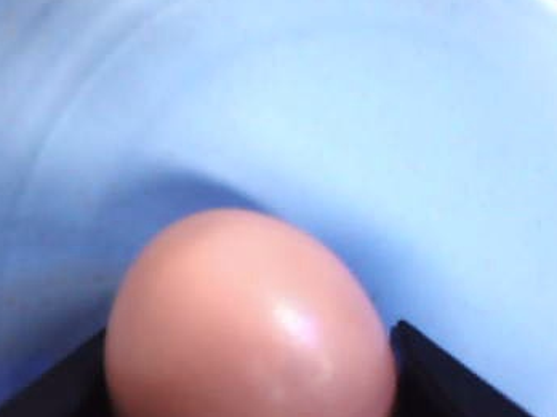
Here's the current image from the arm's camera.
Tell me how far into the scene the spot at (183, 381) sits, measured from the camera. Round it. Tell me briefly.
10 cm or so.
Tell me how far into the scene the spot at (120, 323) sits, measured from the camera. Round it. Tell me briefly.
11 cm or so.
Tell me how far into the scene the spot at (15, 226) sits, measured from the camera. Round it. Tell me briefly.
13 cm or so.
